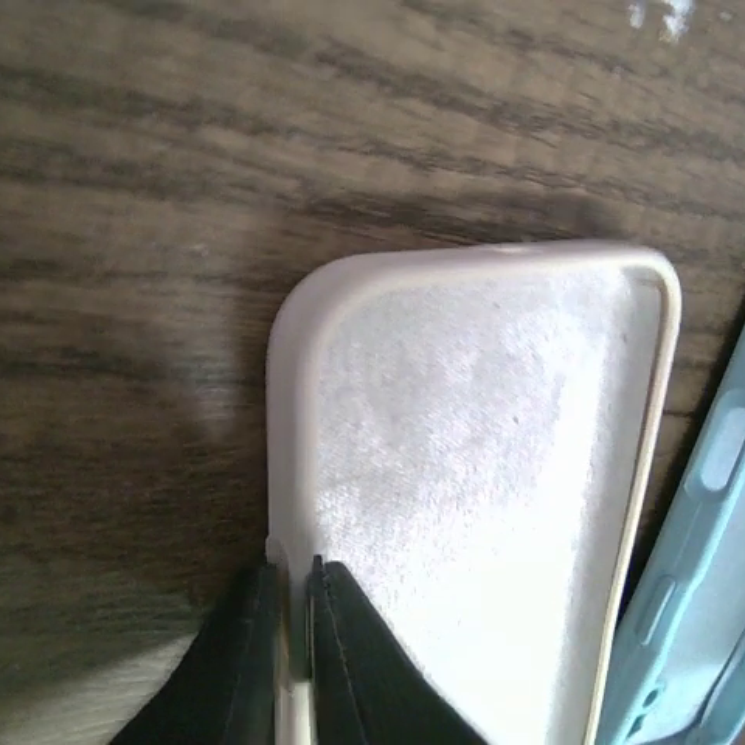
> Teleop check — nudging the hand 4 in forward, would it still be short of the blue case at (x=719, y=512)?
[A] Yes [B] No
B
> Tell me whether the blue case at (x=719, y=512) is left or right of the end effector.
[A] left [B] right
B
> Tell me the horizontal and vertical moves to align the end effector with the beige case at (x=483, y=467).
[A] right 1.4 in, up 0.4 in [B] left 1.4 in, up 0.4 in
A
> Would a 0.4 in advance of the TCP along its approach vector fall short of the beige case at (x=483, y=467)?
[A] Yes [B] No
A
